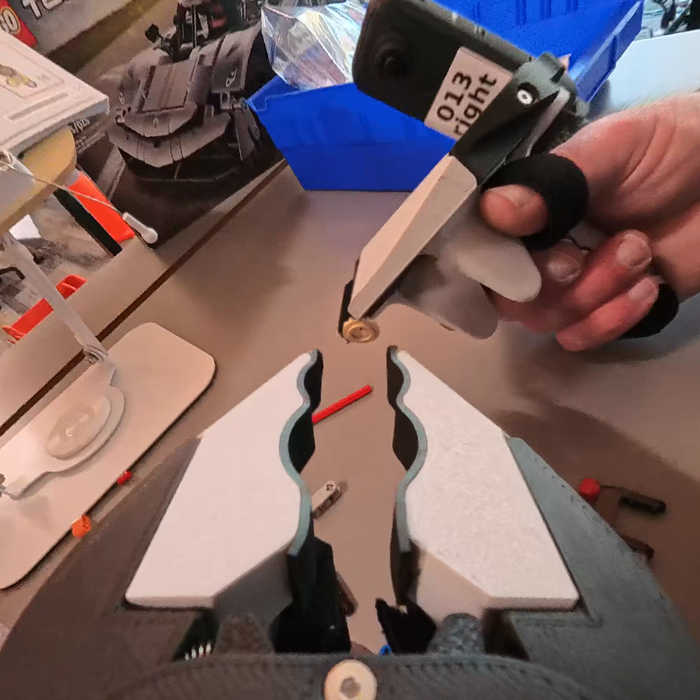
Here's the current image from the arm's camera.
deeper of the surface at 550,230 and the surface at 677,269: The surface at 677,269.
deeper of the surface at 223,11 and the surface at 623,305: The surface at 223,11.
deeper of the surface at 691,404 and the surface at 333,441: The surface at 333,441.
estimated depth of the surface at 670,306: 0.193m.
